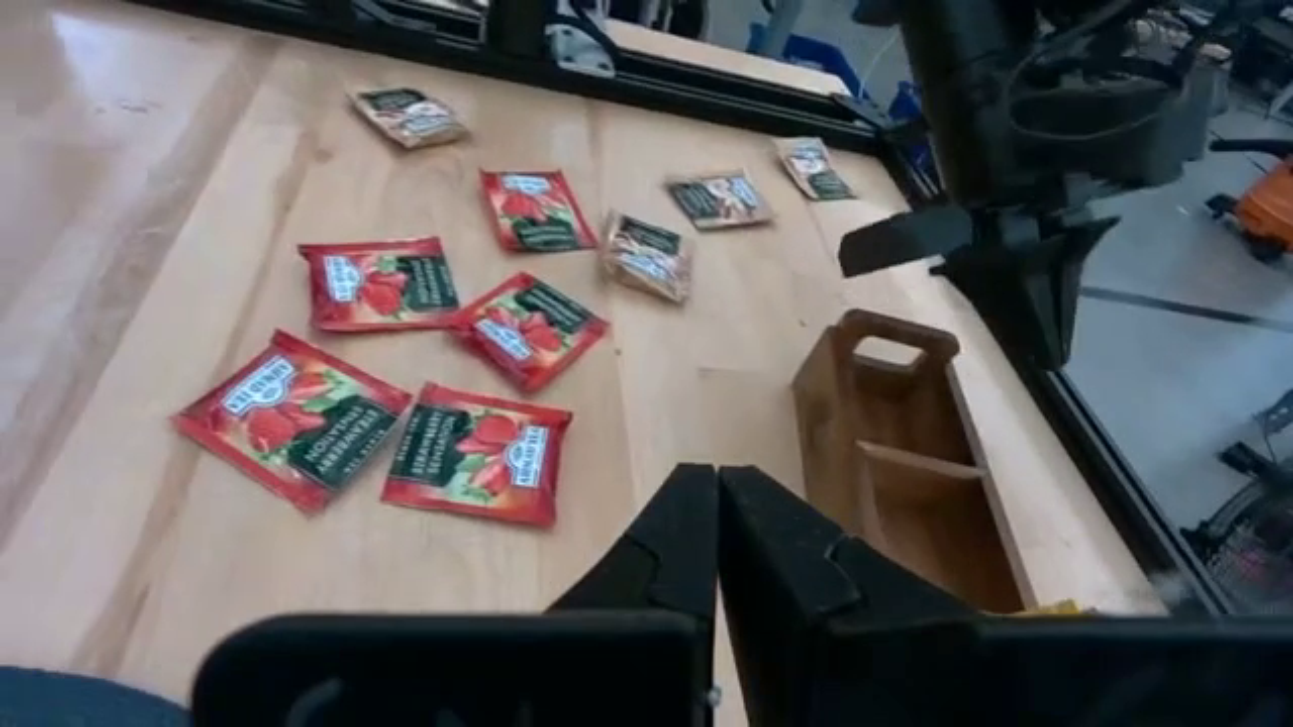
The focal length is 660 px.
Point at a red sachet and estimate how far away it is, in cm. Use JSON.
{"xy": [297, 414], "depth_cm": 28.3}
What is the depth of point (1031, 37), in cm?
28.6
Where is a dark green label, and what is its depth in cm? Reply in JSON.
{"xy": [330, 451], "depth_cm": 27.7}
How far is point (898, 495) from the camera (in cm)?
33.5
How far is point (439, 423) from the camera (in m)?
0.305
